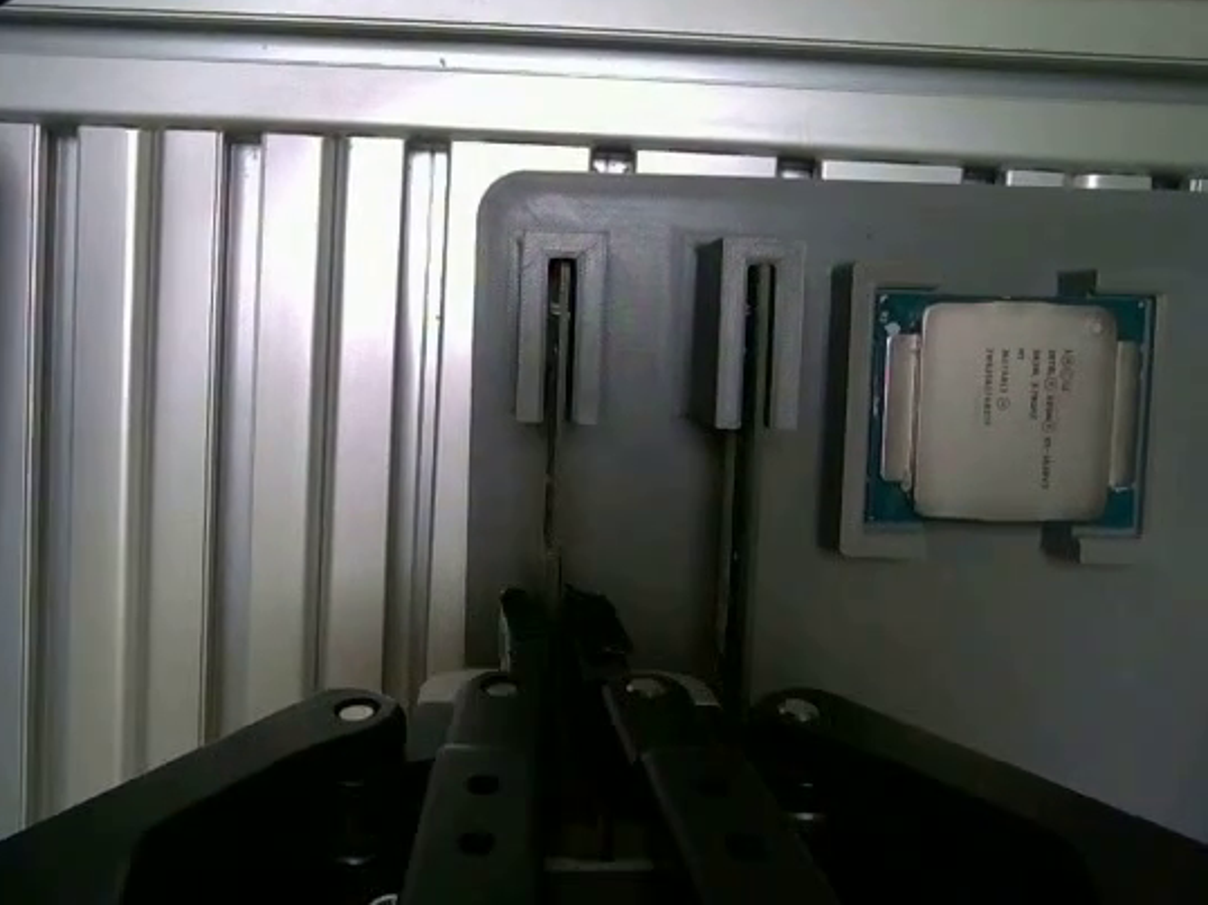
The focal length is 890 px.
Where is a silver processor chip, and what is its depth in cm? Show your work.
Pixel: (1011, 443)
Edge pixels: (1007, 519), (1018, 301)
Span in the image = √((1018 - 1007)² + (519 - 301)²) = 218 px
Physical span ≈ 4.2 cm
Distance = focal length × physical span / span in the image = 890 × 4.2 / 218 = 17.1 cm
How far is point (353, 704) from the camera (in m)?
0.107
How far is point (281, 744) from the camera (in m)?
0.095
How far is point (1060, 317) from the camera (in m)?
0.167
